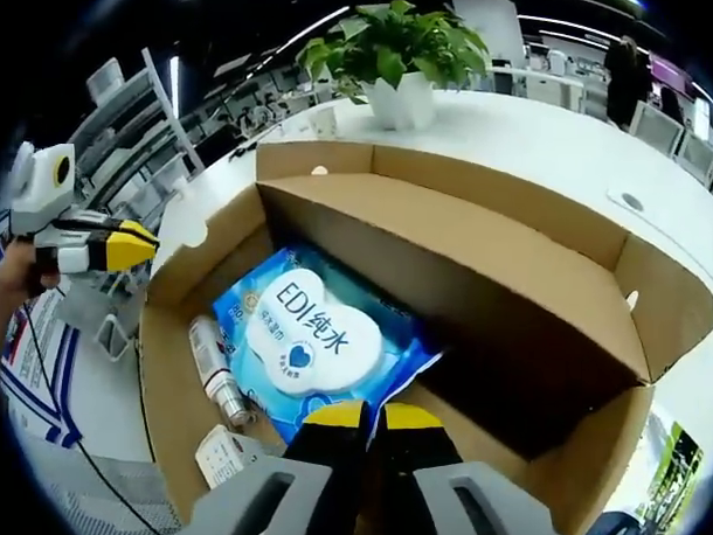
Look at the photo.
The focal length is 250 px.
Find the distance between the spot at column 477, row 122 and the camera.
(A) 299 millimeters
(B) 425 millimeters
(B) 425 millimeters
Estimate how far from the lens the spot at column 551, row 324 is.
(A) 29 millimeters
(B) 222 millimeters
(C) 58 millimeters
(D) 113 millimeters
(C) 58 millimeters
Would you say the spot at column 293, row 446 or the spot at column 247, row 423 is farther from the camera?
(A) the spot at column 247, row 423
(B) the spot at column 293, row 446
(A) the spot at column 247, row 423
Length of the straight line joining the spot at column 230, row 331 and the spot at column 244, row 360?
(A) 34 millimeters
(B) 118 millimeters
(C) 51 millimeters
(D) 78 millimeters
(A) 34 millimeters
